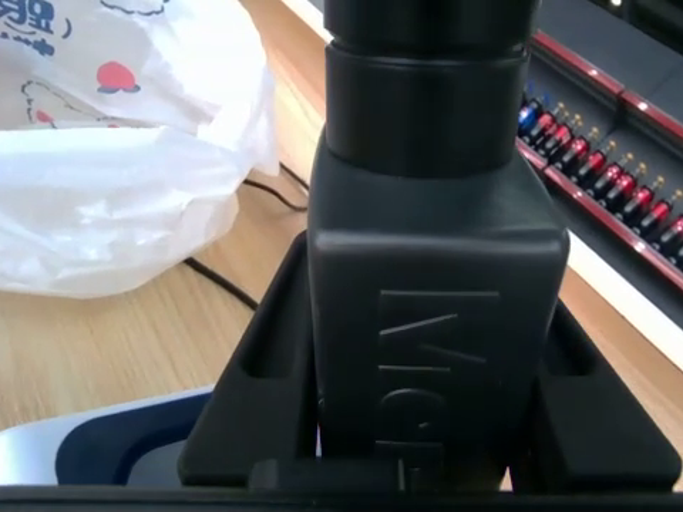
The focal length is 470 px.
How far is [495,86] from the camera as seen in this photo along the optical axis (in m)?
0.064

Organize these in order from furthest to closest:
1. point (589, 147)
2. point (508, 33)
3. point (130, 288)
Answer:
point (589, 147), point (130, 288), point (508, 33)

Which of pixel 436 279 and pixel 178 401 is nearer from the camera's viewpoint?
pixel 436 279

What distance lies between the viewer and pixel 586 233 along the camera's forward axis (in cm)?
192.3

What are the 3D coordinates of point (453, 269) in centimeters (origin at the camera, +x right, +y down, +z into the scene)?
(1.5, 0.2, 6.2)

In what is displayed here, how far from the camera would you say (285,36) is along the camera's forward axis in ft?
1.986

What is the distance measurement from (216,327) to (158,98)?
0.624 feet

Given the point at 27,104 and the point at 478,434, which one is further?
the point at 27,104

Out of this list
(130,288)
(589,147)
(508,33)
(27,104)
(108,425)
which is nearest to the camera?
(508,33)

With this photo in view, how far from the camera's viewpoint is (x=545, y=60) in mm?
2117

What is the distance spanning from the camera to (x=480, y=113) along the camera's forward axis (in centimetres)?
6.6

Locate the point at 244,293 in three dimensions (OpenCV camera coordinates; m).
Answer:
(-0.062, 0.025, 0.307)

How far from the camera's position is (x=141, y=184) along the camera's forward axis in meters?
0.172

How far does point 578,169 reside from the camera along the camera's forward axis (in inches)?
73.39

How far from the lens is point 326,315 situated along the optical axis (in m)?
0.067

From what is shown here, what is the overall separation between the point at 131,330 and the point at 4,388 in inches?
2.38

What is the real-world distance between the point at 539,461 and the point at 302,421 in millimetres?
39

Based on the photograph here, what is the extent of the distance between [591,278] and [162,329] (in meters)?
0.276

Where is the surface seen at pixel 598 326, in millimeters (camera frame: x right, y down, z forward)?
(207, 57, 364)

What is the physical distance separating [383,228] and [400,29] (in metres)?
0.026

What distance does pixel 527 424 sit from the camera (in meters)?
0.079

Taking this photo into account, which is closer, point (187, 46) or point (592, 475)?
point (592, 475)

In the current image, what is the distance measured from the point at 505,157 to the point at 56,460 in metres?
0.104
